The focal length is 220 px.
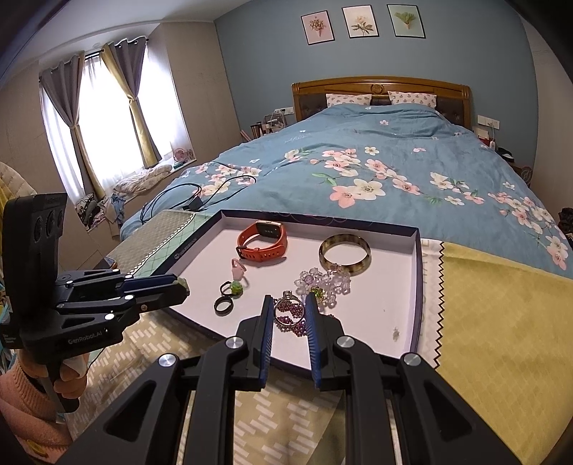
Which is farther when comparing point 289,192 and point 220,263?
point 289,192

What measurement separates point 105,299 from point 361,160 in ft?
2.494

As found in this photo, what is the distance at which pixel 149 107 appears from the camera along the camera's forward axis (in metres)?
1.777

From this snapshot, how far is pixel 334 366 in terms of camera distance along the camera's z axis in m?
0.071

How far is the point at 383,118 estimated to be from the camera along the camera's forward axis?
4.396ft

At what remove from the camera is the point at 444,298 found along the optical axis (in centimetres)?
18.0

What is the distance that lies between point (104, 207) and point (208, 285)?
6.808 ft

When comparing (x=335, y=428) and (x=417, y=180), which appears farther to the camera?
(x=417, y=180)

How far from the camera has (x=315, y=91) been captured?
5.928 ft

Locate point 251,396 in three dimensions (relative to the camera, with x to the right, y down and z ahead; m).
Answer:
(-0.030, 0.122, 0.149)

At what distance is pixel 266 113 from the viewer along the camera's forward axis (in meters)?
2.334

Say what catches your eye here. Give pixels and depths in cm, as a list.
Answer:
- purple beads (295,325): 19.6 cm

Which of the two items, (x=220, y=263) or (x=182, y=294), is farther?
(x=220, y=263)

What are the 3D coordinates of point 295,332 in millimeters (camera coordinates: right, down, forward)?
(7, 77, 190)

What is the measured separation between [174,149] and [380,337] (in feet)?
9.527

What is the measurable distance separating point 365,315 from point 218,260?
20.3 cm

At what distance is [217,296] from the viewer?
0.798 ft

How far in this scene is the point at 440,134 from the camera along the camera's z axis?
1054 mm
